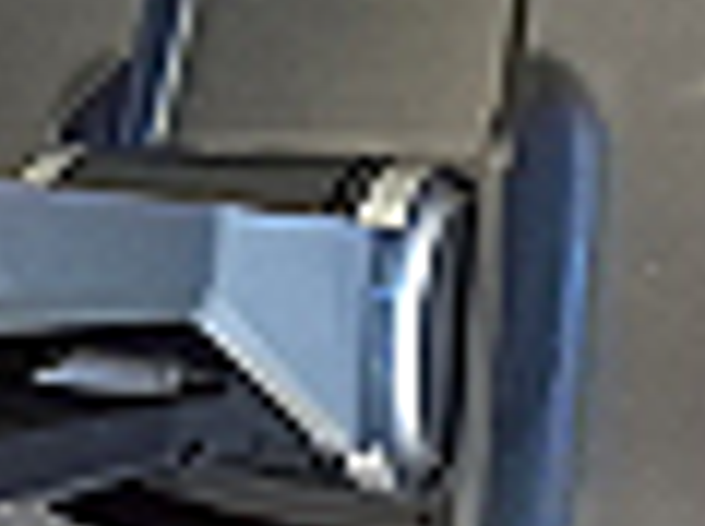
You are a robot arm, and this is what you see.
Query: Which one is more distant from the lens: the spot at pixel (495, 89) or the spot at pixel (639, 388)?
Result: the spot at pixel (495, 89)
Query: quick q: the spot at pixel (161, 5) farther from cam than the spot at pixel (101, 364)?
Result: yes
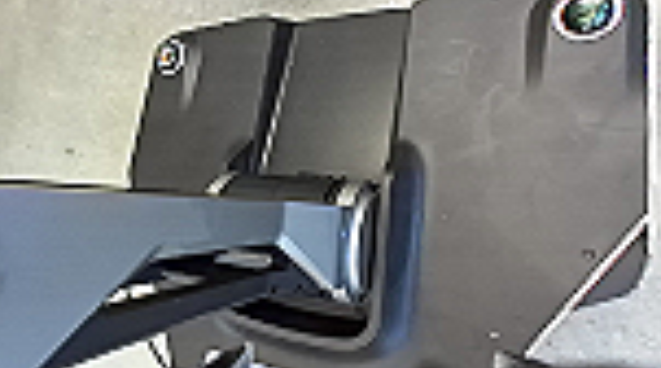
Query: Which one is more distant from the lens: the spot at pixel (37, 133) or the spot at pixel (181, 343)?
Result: the spot at pixel (37, 133)
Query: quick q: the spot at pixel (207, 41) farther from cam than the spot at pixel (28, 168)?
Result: no
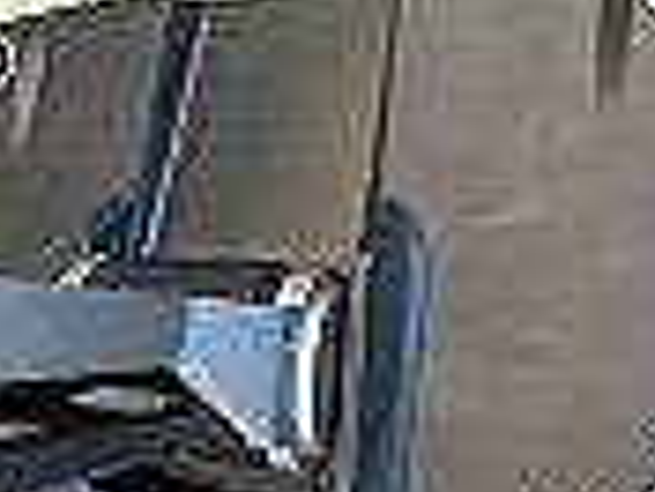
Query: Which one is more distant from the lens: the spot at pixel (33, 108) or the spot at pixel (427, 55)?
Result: the spot at pixel (33, 108)
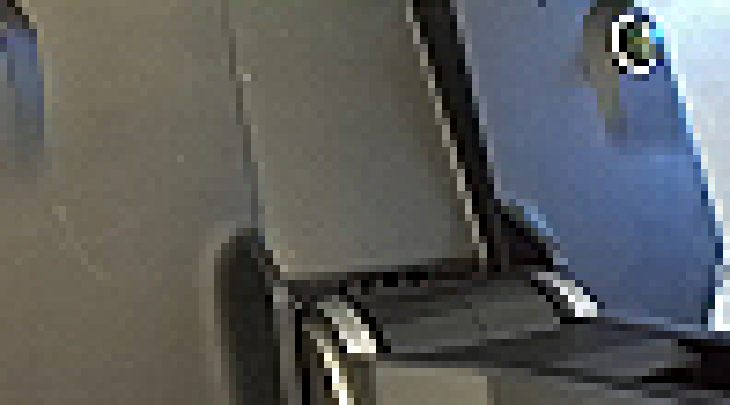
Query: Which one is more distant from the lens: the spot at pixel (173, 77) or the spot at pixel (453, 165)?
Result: the spot at pixel (453, 165)
